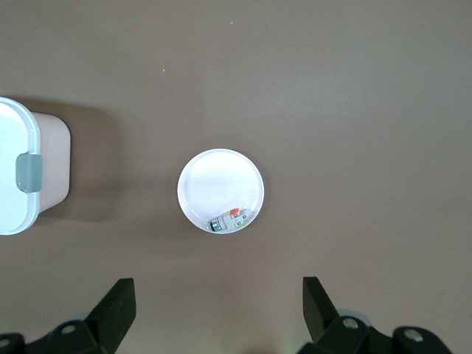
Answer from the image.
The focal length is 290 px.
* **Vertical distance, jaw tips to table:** 0.459 metres
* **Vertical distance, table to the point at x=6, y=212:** 0.154 metres
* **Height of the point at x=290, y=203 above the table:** 0.000 metres
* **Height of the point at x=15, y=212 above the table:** 0.155 metres
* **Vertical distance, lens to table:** 0.611 metres
